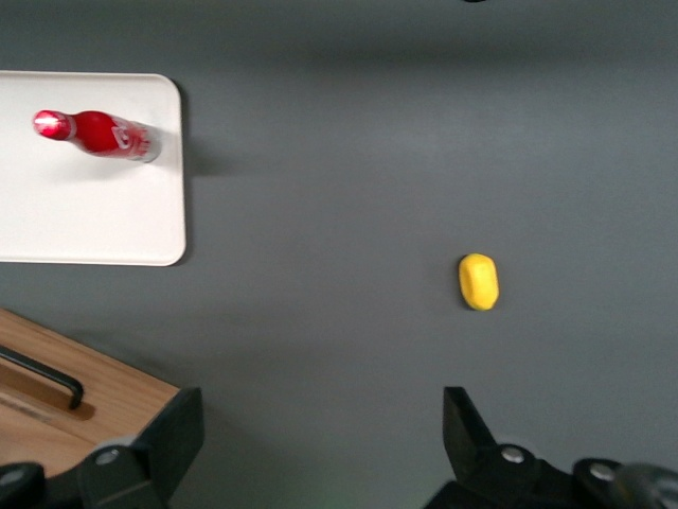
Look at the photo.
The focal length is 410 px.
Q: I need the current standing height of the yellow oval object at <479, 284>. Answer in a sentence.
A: As it sits, the yellow oval object at <479, 284> is 1.9 inches tall.
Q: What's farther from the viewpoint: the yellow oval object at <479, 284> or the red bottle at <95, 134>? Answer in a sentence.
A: When the yellow oval object at <479, 284> and the red bottle at <95, 134> are compared by camera distance, the farther is the yellow oval object.
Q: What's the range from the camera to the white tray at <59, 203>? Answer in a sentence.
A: The picture puts the white tray at <59, 203> at a depth of 23.2 inches.
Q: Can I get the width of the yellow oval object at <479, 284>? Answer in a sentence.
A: The width across the yellow oval object at <479, 284> works out to 2.0 inches.
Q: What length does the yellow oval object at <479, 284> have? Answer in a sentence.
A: The actual length of the yellow oval object at <479, 284> is close to 3.1 inches.
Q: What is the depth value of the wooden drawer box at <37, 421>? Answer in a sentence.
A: Along the camera's viewing axis, the wooden drawer box at <37, 421> is 18.1 inches out.
